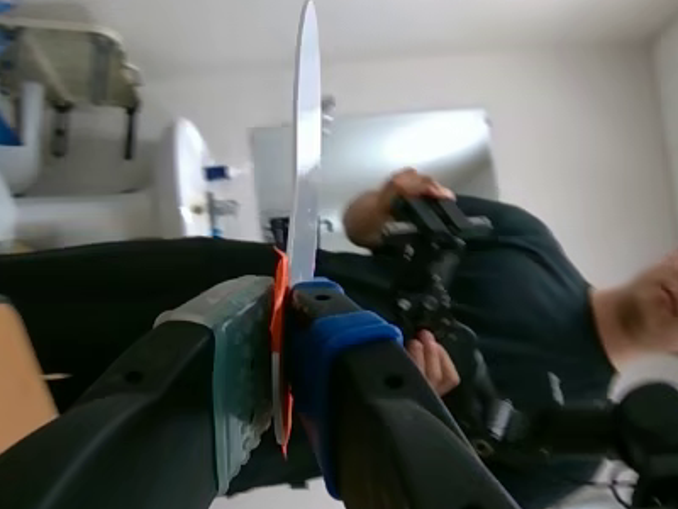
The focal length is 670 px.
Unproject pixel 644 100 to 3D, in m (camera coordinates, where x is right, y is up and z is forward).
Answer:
(1.120, 0.562, 2.431)

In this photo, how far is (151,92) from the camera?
2.406 m

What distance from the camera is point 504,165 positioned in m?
2.417

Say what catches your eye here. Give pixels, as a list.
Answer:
- strip (305, 121)

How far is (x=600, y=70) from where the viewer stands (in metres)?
2.434

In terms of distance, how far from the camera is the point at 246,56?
88.59 inches

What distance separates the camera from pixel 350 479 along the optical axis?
0.093 m

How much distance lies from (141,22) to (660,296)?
1.651 metres

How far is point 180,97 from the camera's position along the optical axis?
7.896 ft

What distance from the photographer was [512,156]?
2.418 metres

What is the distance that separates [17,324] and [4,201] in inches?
66.49

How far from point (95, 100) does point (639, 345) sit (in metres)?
1.781

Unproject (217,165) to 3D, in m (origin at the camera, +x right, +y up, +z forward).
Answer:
(-0.435, 0.318, 2.410)

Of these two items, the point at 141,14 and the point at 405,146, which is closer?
the point at 141,14

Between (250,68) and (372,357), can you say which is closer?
(372,357)

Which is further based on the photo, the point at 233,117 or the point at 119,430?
the point at 233,117

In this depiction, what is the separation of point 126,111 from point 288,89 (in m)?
0.583

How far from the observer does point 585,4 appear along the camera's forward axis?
2082mm
